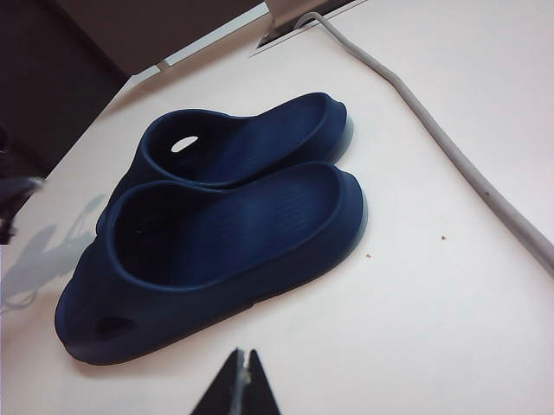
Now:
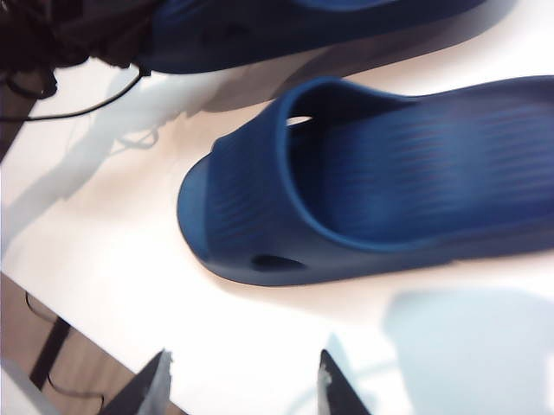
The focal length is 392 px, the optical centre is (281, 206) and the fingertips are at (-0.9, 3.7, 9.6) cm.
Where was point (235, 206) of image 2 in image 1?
[84, 290]
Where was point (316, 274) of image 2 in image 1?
[146, 333]
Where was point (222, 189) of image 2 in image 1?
[79, 285]
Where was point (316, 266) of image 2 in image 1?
[141, 321]
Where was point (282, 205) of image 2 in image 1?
[105, 265]
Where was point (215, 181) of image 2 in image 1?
[76, 283]
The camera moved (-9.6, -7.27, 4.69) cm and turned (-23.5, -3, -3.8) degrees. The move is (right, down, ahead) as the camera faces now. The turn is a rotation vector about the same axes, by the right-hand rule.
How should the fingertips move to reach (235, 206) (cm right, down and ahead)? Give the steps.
In image 1: (84, 290)
Lens distortion: small
Corrected for the turn = (84, 290) rotated by (23.5, 3, 3.8) degrees = (109, 114)
Parallax in x = 109 − 235 = -126 px
Pixels from centre = 109 − 281 = -172 px
Depth = (focal length × move right − pixels from centre × move ahead) / parallax = (392 × (-9.6) − (-172) × 4.69) / (-126) = (-3763.2 − (-806.68)) / (-126) = -2956.52 / (-126) = 23.5 cm
Right of the camera = (x − centre x) × depth / focal length = (235 − 281) × 23.5 / 392 = -2.8 cm
Down from the camera = (y − centre y) × depth / focal length = (206 − 206) × 23.5 / 392 = 0.0 cm
Offset = (right, down, depth) − fingertips = (-2.8, 0.0, 23.5) − (-0.9, 3.7, 9.6) = (-1.9, -3.7, 13.9) cm
Between the fingers? no
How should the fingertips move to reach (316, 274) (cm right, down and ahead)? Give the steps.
In image 1: (146, 333)
Lens distortion: small
Corrected for the turn = (146, 333) rotated by (23.5, 3, 3.8) degrees = (171, 159)
Parallax in x = 171 − 316 = -145 px
Pixels from centre = 171 − 281 = -110 px
Depth = (focal length × move right − pixels from centre × move ahead) / parallax = (392 × (-9.6) − (-110) × 4.69) / (-145) = (-3763.2 − (-515.9)) / (-145) = -3247.3 / (-145) = 22.4 cm
Right of the camera = (x − centre x) × depth / focal length = (316 − 281) × 22.4 / 392 = 2.0 cm
Down from the camera = (y − centre y) × depth / focal length = (274 − 206) × 22.4 / 392 = 3.9 cm
Offset = (right, down, depth) − fingertips = (2.0, 3.9, 22.4) − (-0.9, 3.7, 9.6) = (2.9, 0.2, 12.8) cm
Between the fingers? no
